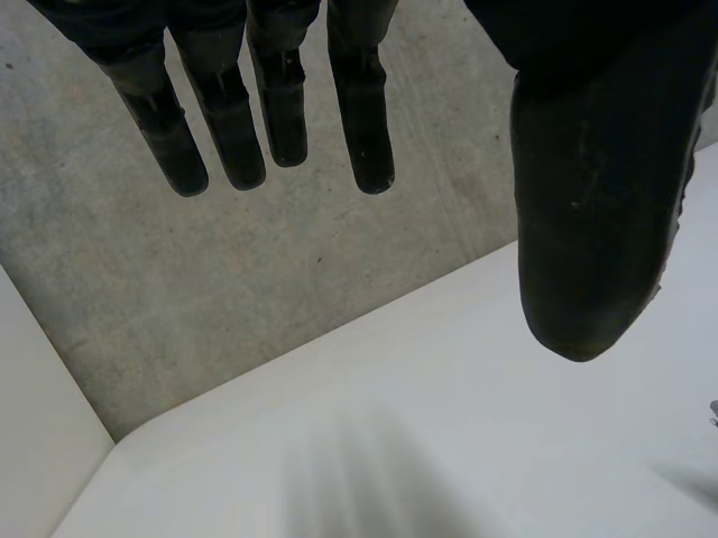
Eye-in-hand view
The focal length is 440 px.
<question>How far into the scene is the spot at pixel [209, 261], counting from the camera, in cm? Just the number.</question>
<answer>59.1</answer>
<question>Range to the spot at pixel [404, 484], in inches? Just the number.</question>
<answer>11.1</answer>
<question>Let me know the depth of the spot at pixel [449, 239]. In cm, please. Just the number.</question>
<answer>64.7</answer>
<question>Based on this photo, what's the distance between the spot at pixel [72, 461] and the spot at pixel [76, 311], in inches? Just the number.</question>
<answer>7.3</answer>
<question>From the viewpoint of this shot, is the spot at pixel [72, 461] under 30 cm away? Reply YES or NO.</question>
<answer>NO</answer>
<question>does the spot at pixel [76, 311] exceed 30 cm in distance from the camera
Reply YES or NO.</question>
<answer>YES</answer>
